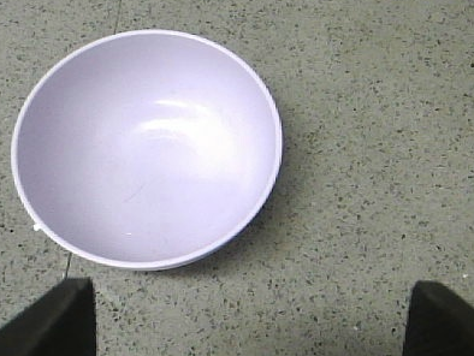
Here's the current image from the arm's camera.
Tell me the along-axis distance from the gripper's tips to the bowl. Looks like 23.2 centimeters.
From the jaws, how far left or right is the bowl? 6.0 centimeters left, roughly.
